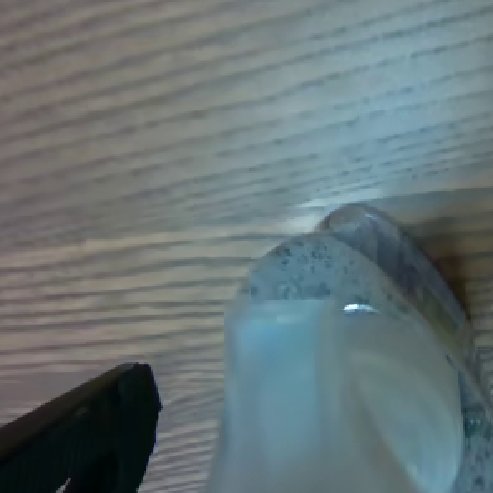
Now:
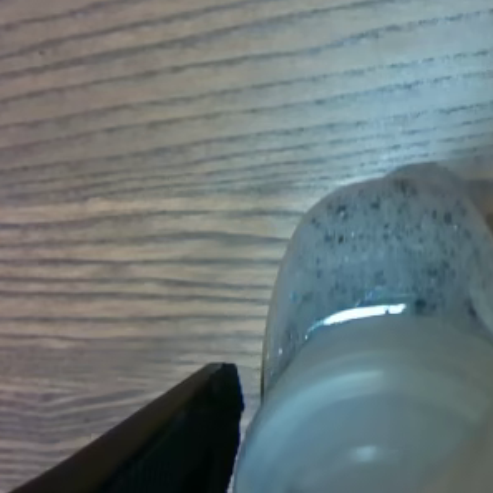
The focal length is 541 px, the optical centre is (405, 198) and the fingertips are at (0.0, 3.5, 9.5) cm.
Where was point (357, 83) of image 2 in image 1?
[307, 124]
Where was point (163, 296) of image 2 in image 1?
[157, 316]
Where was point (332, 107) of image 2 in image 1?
[289, 145]
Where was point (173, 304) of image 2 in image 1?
[167, 323]
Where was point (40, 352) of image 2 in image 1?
[53, 377]
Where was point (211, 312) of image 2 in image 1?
[200, 327]
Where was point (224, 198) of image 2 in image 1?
[204, 228]
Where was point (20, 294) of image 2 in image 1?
[30, 328]
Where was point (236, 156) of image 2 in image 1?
[211, 193]
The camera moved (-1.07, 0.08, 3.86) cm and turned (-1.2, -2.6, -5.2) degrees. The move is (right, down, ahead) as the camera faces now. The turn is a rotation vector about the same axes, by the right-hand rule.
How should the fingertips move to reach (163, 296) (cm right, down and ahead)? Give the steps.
In image 1: (157, 316)
Lens distortion: small
Without the rotation = (157, 316) rotated by (1.2, 2.6, 5.2) degrees = (178, 281)
Shift in x = 178 - 163 = 15 px
Pixels from centre = 178 - 405 = -227 px
Depth = (focal length * move right - pixels from centre * move ahead) / shift = (541 * (-1.07) - (-227) * 3.86) / 15 = (-578.87 - (-876.22)) / 15 = 297.35 / 15 = 19.8 cm
Right of the camera = (x - centre x) * depth / focal length = (163 - 405) * 19.8 / 541 = -8.9 cm
Down from the camera = (y - centre y) * depth / focal length = (296 - 198) * 19.8 / 541 = 3.6 cm
Offset = (right, down, depth) - fingertips = (-8.9, 3.6, 19.8) - (0.0, 3.5, 9.5) = (-8.9, 0.1, 10.3) cm
Would closing now pinch that exact spot? no
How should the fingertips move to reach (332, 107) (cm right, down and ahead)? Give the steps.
In image 1: (289, 145)
Lens distortion: small
Without the rotation = (289, 145) rotated by (1.2, 2.6, 5.2) degrees = (320, 125)
Shift in y = 125 - 107 = 18 px
Pixels from centre = 125 - 198 = -73 px
Depth = (focal length * move down - pixels from centre * move ahead) / shift = (541 * 0.08 - (-73) * 3.86) / 18 = (43.28 - (-281.78)) / 18 = 325.06 / 18 = 18.1 cm
Right of the camera = (x - centre x) * depth / focal length = (332 - 405) * 18.1 / 541 = -2.4 cm
Down from the camera = (y - centre y) * depth / focal length = (107 - 198) * 18.1 / 541 = -3.0 cm
Offset = (right, down, depth) - fingertips = (-2.4, -3.0, 18.1) - (0.0, 3.5, 9.5) = (-2.4, -6.5, 8.6) cm
Would closing now pinch that exact spot? no
